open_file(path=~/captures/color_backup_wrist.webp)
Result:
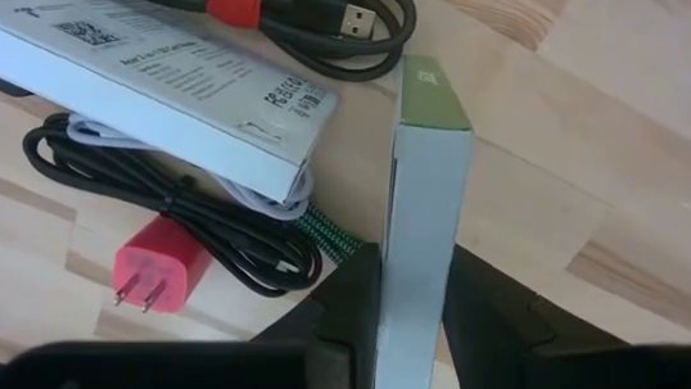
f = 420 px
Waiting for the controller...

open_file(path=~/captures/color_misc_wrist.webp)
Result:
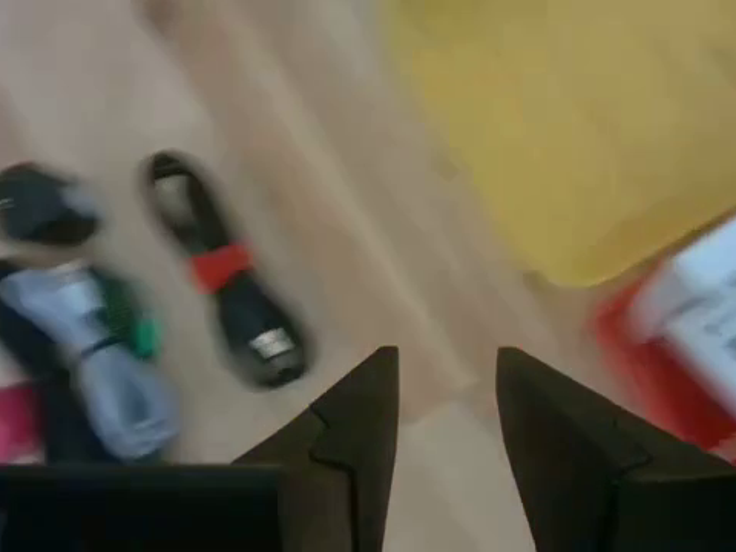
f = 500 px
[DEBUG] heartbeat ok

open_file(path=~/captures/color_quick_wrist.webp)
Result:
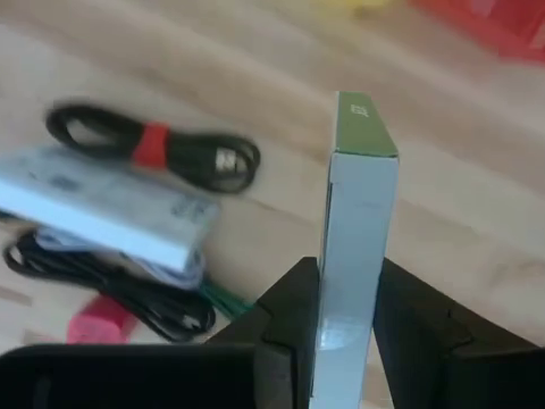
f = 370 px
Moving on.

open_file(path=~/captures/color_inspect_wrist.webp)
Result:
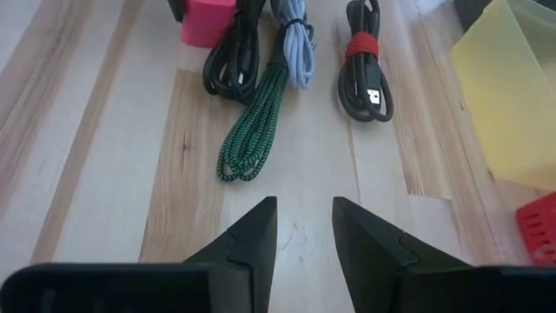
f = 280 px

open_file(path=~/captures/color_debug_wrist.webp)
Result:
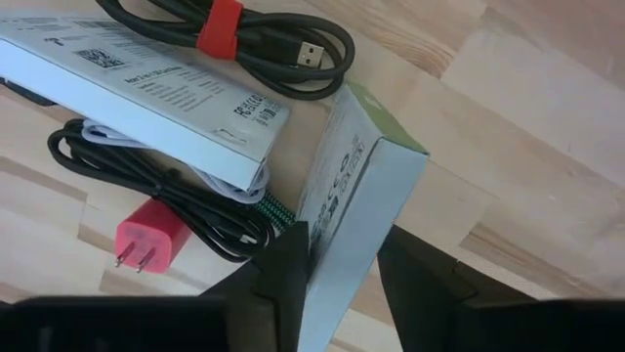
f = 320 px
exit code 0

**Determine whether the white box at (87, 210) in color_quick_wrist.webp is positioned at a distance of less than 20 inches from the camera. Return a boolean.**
true

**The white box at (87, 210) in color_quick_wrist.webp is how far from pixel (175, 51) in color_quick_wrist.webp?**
4.9 inches

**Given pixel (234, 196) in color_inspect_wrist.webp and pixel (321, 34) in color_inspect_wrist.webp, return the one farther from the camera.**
pixel (321, 34) in color_inspect_wrist.webp

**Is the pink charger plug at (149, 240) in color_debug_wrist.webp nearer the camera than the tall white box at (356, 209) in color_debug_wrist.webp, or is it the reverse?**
the tall white box

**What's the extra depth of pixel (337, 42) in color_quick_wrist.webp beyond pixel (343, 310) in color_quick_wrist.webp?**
6.1 inches

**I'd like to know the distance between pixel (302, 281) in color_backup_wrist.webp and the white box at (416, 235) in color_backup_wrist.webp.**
5.3 inches

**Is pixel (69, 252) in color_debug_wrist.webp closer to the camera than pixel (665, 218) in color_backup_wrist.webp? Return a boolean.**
false

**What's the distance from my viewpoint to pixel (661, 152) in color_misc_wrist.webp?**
10.3 inches

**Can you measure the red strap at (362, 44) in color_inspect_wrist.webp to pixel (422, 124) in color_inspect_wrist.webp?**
3.6 inches

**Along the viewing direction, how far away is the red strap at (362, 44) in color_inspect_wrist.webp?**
9.2 inches

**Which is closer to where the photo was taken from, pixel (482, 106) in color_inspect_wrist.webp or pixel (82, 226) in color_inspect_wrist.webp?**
pixel (82, 226) in color_inspect_wrist.webp

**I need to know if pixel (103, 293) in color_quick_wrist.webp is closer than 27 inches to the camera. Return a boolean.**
true

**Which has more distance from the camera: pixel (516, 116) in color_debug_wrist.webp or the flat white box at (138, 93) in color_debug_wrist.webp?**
pixel (516, 116) in color_debug_wrist.webp

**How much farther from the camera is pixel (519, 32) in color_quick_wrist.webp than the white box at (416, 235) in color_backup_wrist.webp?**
5.9 inches

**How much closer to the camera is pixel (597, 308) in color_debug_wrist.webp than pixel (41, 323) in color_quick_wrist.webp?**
10.5 inches

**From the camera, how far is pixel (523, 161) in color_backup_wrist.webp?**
7.9 inches

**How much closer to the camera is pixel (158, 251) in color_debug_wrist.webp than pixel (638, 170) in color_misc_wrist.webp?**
2.6 inches

